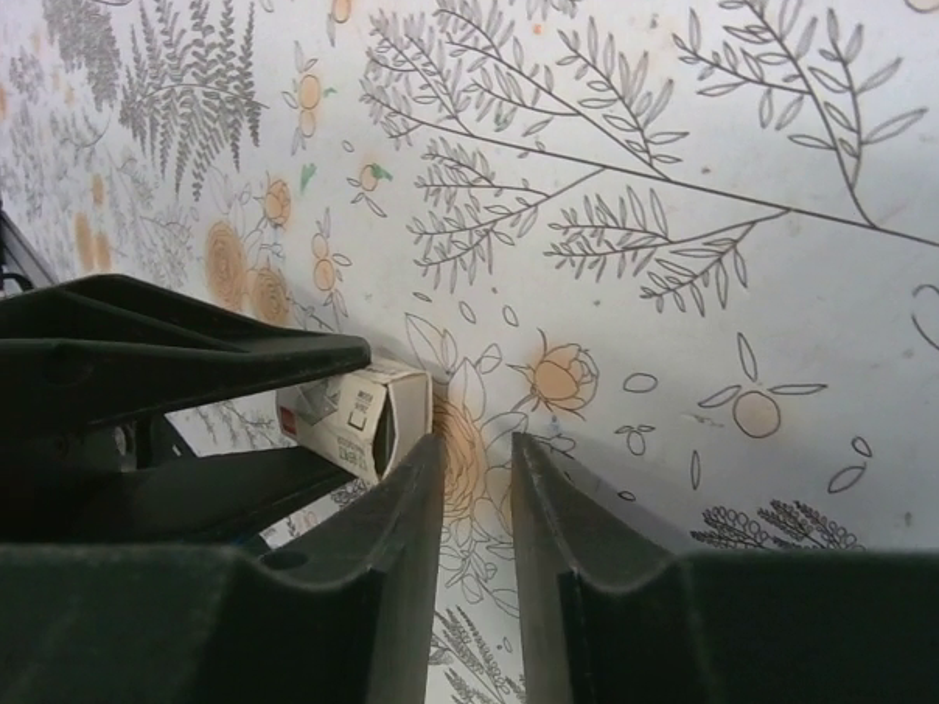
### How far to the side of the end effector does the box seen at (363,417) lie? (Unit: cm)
3.1 centimeters left

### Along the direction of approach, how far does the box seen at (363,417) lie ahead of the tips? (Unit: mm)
15 millimeters

